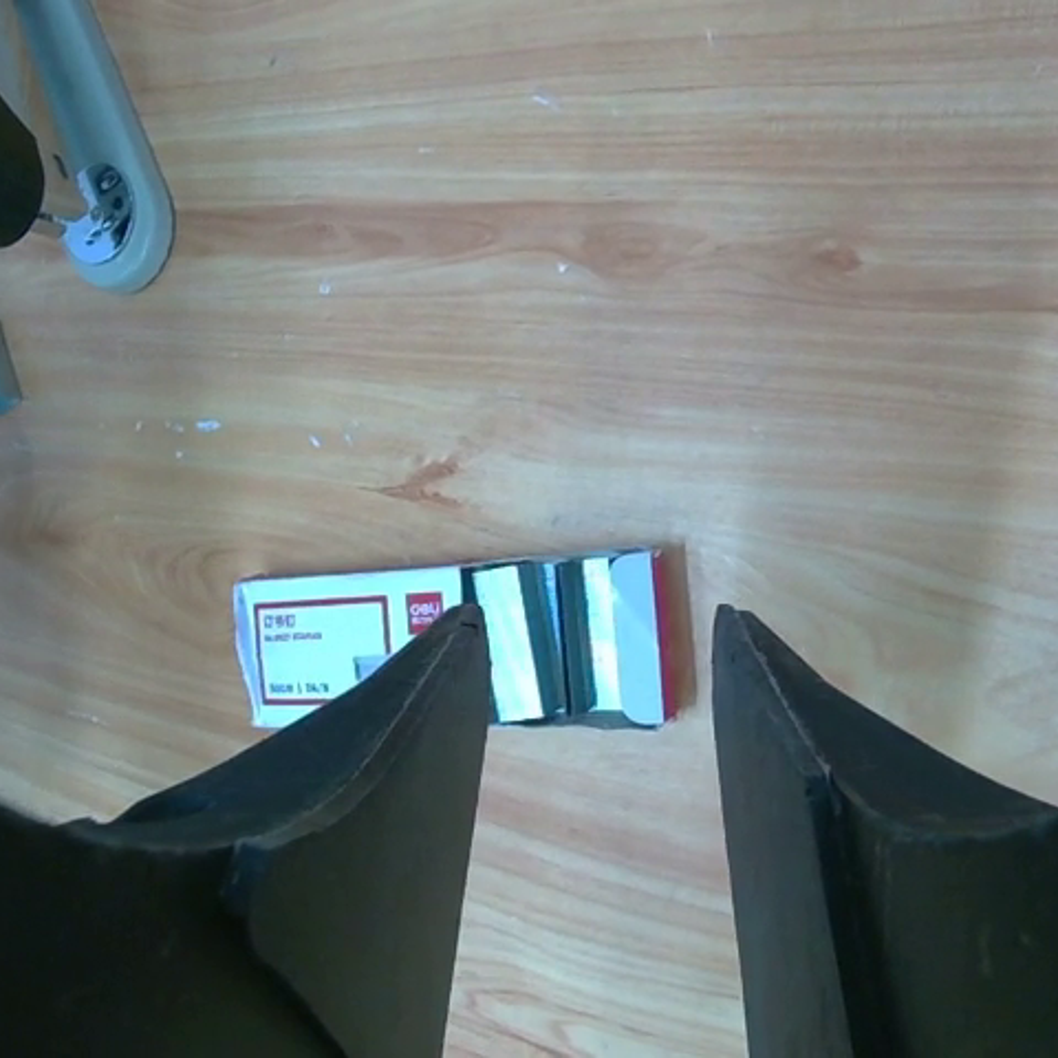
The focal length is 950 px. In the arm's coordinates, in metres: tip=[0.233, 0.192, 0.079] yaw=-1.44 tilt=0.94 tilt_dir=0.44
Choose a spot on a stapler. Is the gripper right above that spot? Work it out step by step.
Stapler: at (1, 109)
Where the gripper would land: (696, 604)
Offset right in the image ≈ -0.163 m
Offset up in the image ≈ 0.123 m
Image right, in the arm's axes = (cos(yaw), sin(yaw)) = (cos(-1.44), sin(-1.44)) = (0.130, -0.991)
Image up, in the arm's axes = (-sin(yaw), cos(yaw)) = (0.991, 0.130)
Move = offset right × image right + offset up × image up = -0.163 × (0.130, -0.991) + 0.123 × (0.991, 0.130) = (0.101, 0.178) m
Goal = tip + move = (0.233, 0.192) + (0.101, 0.178) = (0.334, 0.370) m
Length of the move = √(0.101² + 0.178²) = 0.205 m
Lined up (within 0.02 m)? 0.205 ≥ 0.02, so no
